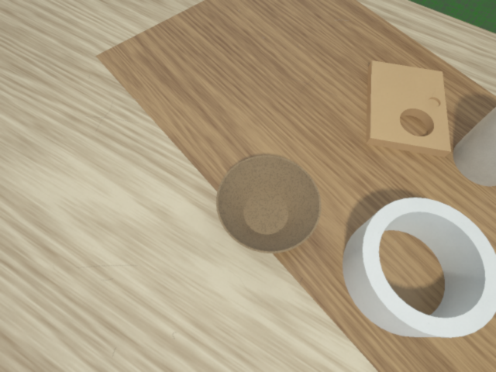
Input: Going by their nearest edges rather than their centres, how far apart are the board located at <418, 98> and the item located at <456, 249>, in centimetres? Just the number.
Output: 8
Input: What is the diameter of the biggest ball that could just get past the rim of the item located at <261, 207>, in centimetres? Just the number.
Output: 8
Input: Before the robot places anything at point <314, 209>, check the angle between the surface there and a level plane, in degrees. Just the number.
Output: 56
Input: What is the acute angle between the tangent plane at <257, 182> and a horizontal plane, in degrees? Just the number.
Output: 50
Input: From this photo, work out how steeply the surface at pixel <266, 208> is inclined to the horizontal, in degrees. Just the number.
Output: 0
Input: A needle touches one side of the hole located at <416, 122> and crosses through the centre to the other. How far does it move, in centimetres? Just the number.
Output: 4
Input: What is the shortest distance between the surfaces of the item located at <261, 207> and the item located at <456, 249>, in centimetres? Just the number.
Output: 3
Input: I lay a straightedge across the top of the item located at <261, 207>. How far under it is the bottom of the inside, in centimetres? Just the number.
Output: 3
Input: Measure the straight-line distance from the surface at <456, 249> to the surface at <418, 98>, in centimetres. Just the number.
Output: 17
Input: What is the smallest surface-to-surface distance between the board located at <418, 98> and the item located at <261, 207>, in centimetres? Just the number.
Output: 9
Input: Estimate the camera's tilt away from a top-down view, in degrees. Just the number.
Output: 25
